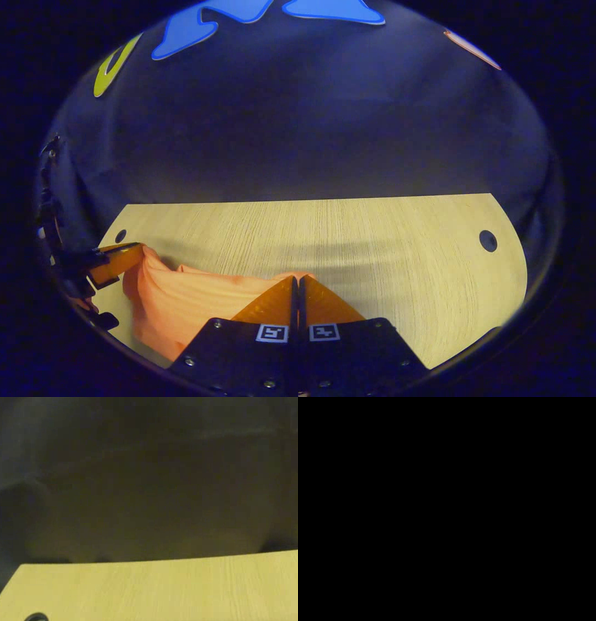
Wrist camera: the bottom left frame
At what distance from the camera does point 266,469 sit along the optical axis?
0.727 ft

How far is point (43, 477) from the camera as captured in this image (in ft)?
0.958

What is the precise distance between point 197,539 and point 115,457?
0.159 metres

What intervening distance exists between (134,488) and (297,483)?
7.75 inches

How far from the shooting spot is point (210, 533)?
0.923 ft

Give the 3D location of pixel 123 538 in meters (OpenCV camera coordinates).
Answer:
(-0.038, 0.046, 0.313)

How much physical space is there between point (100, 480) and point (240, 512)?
0.181 meters

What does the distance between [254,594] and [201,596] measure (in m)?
0.063

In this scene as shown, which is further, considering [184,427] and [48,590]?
[48,590]

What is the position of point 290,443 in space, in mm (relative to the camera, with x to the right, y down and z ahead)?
(147, -89, 199)

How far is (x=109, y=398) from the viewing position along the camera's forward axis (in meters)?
0.226

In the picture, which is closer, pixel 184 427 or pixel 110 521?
pixel 184 427

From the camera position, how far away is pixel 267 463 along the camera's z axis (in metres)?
0.219

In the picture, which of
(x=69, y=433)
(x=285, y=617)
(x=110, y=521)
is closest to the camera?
(x=285, y=617)

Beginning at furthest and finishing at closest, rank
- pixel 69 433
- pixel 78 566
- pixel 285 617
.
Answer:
pixel 78 566, pixel 69 433, pixel 285 617

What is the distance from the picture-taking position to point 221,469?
0.236m

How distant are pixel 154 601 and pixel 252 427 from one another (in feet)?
0.829

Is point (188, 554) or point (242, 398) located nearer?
point (242, 398)

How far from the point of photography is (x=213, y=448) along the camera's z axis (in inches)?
8.92

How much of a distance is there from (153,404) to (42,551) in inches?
12.55

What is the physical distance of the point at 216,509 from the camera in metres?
0.262

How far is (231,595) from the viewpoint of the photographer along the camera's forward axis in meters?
0.227

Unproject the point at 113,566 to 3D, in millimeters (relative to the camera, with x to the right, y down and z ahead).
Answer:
(-59, 96, 331)
